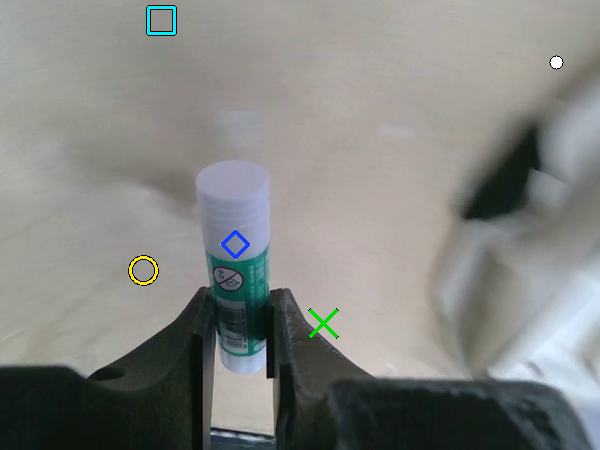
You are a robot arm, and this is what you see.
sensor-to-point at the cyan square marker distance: 141 mm
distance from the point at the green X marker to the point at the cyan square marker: 200 mm
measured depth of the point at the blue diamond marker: 105 mm
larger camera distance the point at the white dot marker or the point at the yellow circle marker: the point at the white dot marker
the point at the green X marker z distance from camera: 269 mm
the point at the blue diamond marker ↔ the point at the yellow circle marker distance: 103 mm
